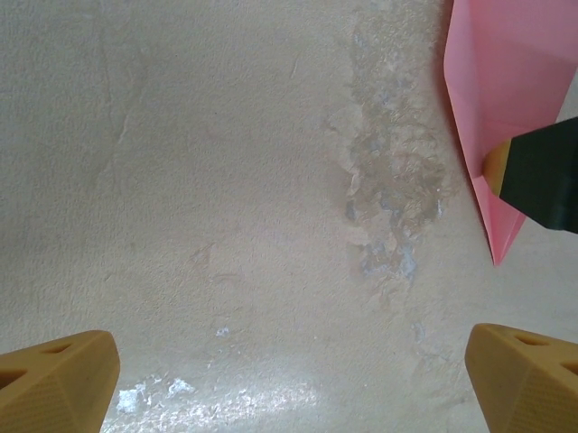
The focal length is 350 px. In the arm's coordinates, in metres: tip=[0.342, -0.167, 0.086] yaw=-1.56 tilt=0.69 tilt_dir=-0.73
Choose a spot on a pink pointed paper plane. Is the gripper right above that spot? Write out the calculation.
Pink pointed paper plane: at (510, 60)
Spot straight below the gripper: (210, 296)
Offset right in the picture ≈ 0.210 m
Offset up in the picture ≈ 0.150 m
Picture right, in the arm's axes = (cos(yaw), sin(yaw)) = (cos(-1.56), sin(-1.56)) = (0.011, -1.000)
Picture up, in the arm's axes = (-sin(yaw), cos(yaw)) = (1.000, 0.011)
Move = offset right · picture right + offset up · picture up = 0.210 · (0.011, -1.000) + 0.150 · (1.000, 0.011) = (0.152, -0.208) m
New position = tip + move = (0.342, -0.167) + (0.152, -0.208) = (0.494, -0.375) m
Distance to move = √(0.152² + (-0.208)²) = 0.258 m
Lined up (within 0.02 m)? 0.258 ≥ 0.02, so no
